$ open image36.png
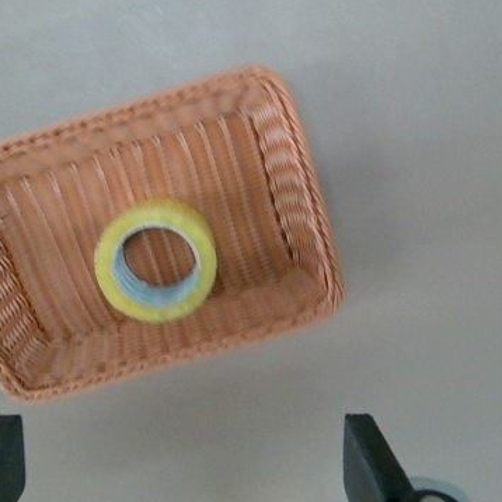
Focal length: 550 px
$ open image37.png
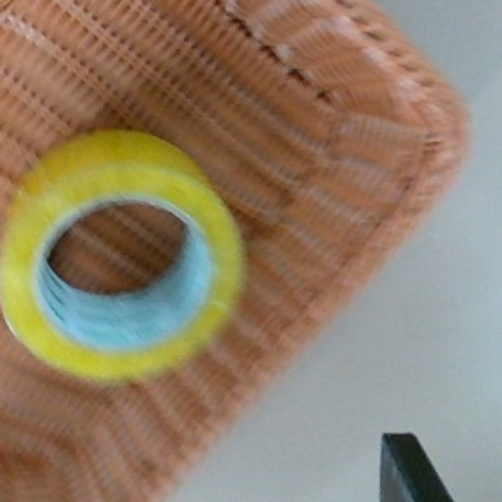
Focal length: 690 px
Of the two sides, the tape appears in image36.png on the left.
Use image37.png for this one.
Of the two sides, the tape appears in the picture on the left.
